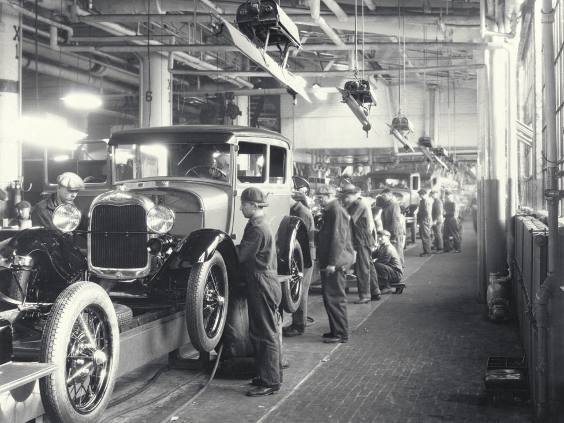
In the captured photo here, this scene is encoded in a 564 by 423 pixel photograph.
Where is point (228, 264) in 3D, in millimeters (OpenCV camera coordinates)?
(-488, 477, 5712)

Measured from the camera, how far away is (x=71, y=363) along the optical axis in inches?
154

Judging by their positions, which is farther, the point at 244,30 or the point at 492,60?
the point at 492,60

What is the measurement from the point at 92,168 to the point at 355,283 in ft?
23.8

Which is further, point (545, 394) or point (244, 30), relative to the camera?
point (244, 30)

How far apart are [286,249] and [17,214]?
23.7 feet

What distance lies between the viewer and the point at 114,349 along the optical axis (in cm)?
417

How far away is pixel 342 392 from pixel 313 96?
21845 mm

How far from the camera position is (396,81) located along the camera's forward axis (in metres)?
25.2

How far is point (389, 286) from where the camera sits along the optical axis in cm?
1105

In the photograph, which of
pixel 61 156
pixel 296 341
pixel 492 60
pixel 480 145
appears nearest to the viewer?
pixel 296 341

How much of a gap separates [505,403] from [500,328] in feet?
10.0

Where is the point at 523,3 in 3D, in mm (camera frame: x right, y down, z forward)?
(3151, -2714, 8204)

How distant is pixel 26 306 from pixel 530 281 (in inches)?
165

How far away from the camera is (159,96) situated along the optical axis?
16.0 meters

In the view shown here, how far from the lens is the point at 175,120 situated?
2457 cm

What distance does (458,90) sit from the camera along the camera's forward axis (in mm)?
25374

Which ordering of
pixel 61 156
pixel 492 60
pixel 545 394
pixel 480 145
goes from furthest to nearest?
pixel 61 156
pixel 480 145
pixel 492 60
pixel 545 394

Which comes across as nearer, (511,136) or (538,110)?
(538,110)

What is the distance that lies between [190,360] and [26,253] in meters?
1.85

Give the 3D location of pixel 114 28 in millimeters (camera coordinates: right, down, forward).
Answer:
(-3730, -4077, 14016)

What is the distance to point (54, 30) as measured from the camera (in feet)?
44.8

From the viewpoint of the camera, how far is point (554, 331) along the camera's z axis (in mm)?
4382
